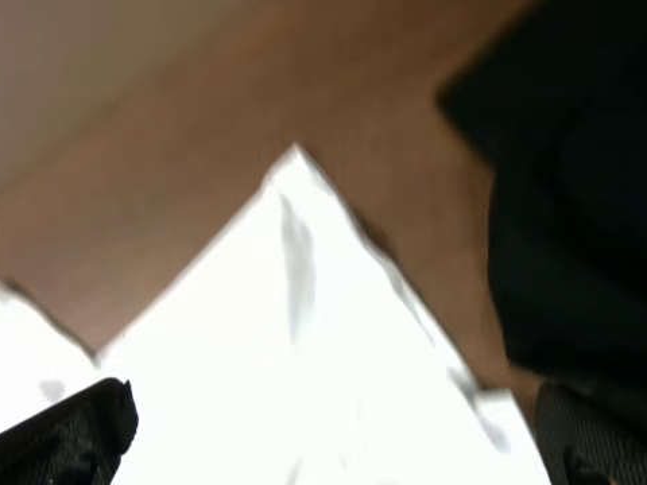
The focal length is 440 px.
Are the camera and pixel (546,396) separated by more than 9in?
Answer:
No
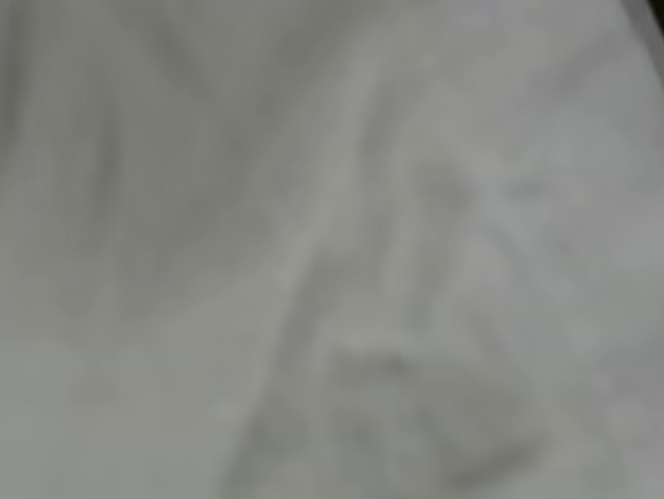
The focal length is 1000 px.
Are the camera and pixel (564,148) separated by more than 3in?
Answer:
Yes
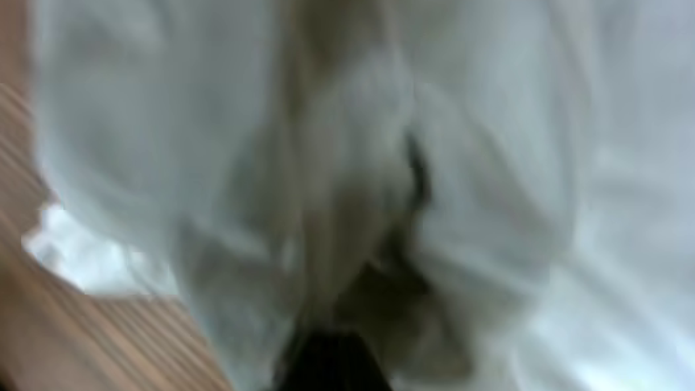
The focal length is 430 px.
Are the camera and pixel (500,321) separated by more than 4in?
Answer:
Yes
